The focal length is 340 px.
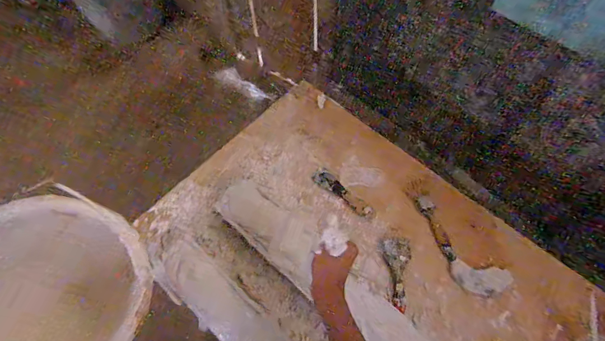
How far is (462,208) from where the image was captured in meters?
0.844

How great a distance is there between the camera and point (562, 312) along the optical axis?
0.711m

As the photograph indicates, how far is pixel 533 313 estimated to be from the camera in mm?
732

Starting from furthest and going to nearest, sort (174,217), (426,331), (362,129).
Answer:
(362,129)
(174,217)
(426,331)

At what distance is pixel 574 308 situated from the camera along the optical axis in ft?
2.235

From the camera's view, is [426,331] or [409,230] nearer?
[426,331]

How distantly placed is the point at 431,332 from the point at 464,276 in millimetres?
153

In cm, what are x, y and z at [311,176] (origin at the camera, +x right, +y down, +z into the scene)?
(2.2, 1.5, 87.2)

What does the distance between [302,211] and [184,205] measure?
0.287 metres

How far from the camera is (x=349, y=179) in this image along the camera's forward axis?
35.38 inches

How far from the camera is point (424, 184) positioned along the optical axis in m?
0.876

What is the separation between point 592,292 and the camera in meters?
0.652

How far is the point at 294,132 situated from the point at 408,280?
0.480 m

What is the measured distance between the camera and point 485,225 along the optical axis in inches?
32.20

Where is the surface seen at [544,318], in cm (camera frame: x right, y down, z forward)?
(51.8, 31.6, 72.4)

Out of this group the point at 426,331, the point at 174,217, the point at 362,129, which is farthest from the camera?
the point at 362,129

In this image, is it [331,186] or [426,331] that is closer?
[426,331]

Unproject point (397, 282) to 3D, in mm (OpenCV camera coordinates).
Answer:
(211, 250, 751)

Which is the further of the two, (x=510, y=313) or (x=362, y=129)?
(x=362, y=129)

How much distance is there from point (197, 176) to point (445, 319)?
0.656 m

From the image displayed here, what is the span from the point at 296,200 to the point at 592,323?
64.5 cm

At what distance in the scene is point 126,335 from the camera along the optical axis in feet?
1.485

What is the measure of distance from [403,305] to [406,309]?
1.0 cm
